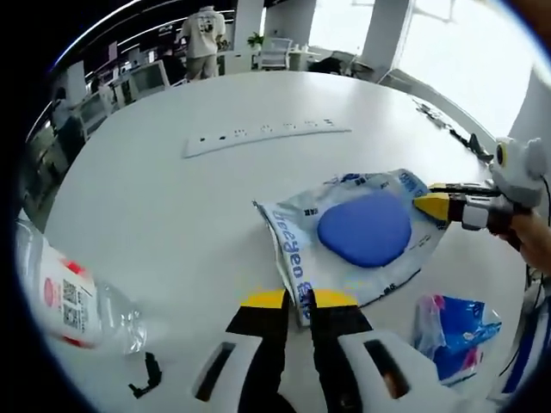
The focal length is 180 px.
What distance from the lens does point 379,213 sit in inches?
6.82

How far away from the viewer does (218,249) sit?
0.489 feet

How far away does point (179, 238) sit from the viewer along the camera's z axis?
148 millimetres

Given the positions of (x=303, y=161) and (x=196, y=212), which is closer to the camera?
(x=196, y=212)

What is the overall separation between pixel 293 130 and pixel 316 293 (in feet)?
0.851

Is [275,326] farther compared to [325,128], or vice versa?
[325,128]

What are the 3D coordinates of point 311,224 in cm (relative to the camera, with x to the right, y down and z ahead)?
(1.6, 1.1, 16.3)

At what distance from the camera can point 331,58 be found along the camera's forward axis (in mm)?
1689

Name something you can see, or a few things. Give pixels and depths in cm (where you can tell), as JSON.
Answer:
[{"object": "white power strip", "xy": [266, 136], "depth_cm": 26.2}, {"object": "plastic water bottle", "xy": [65, 296]}, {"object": "white round table", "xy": [156, 198], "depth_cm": 17.2}, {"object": "small black clip", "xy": [151, 372]}, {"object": "blue packet", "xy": [452, 331]}, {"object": "person", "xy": [202, 31]}]

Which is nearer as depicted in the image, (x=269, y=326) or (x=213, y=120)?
(x=269, y=326)

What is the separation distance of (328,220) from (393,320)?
113mm

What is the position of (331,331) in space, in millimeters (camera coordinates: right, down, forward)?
(17, 54, 69)

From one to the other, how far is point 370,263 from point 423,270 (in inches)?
3.12

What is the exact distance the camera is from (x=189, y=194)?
0.593 feet

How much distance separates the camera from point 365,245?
0.493 ft

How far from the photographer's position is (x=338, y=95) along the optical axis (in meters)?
0.469

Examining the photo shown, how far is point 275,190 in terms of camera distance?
0.197 m

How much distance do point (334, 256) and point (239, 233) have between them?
0.285 ft
